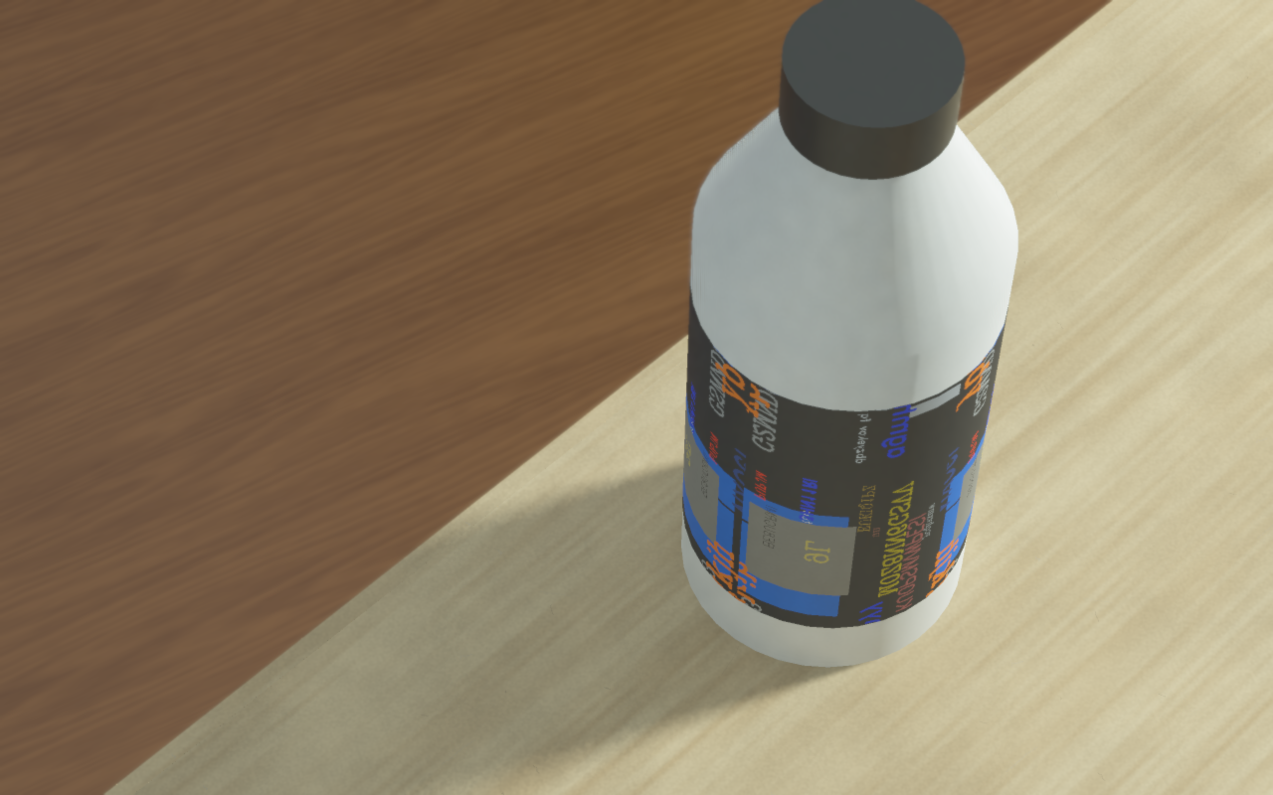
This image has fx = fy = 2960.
Which one is more distant from the lens: the point at (201, 213) or the bottle near (843, 344)?
Options: the bottle near (843, 344) | the point at (201, 213)
the point at (201, 213)
Need the closer of the point at (156, 714) and the point at (664, 128) to the camera.
Options: the point at (664, 128) | the point at (156, 714)
the point at (156, 714)
Depth of the point at (30, 346) from the viewer?
Options: 17.42 m | 8.70 m | 4.35 m | 2.17 m
2.17 m
